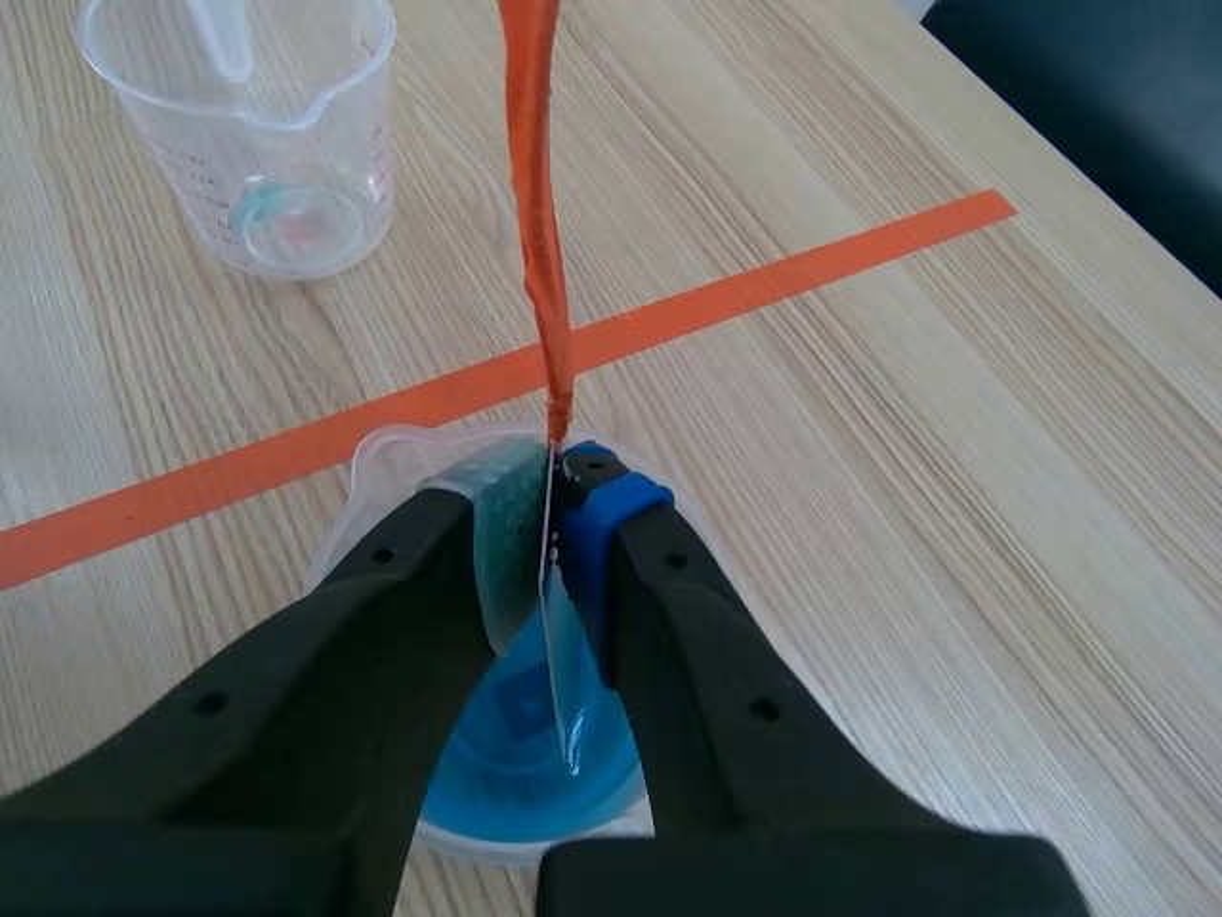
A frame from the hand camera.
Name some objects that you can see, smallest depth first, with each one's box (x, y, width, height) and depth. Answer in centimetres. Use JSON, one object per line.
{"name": "clear cup with blue liquid", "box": [307, 426, 346, 439], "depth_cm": 21.2}
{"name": "clear plastic measuring cup", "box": [76, 0, 319, 279], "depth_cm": 22.3}
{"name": "orange tape strip", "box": [0, 191, 1016, 397], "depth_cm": 23.3}
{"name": "black chair", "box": [922, 0, 300, 294], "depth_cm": 43.8}

